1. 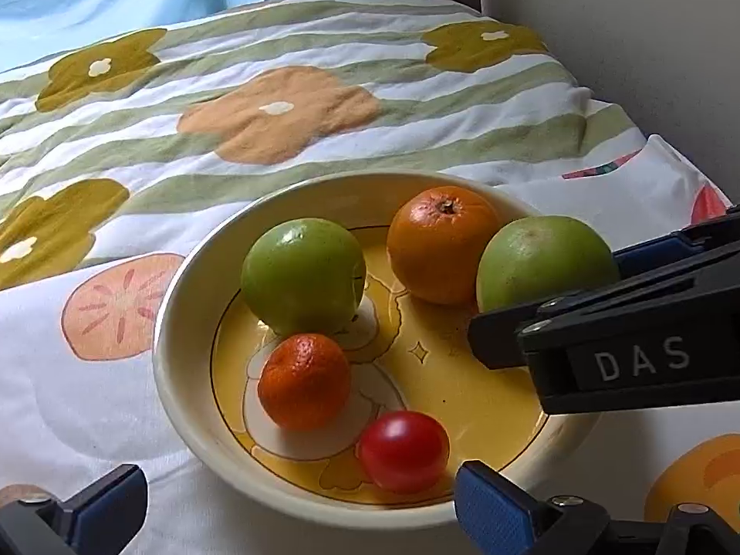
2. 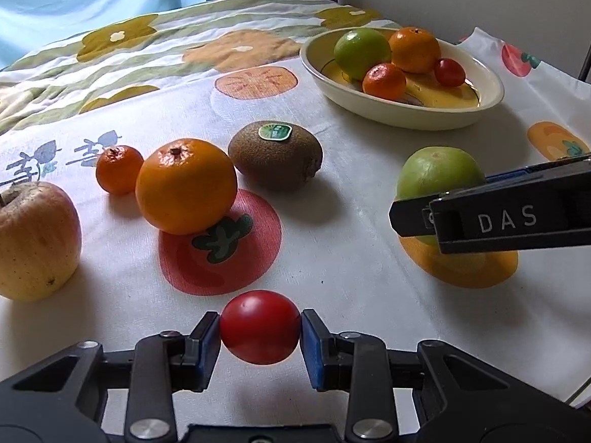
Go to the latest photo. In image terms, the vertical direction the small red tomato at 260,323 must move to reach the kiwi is up.
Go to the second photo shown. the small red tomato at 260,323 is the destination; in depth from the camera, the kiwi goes closer
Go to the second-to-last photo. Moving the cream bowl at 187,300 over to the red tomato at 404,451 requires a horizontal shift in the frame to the right.
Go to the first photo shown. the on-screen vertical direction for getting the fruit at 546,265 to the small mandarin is down
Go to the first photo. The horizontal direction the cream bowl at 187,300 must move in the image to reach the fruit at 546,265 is right.
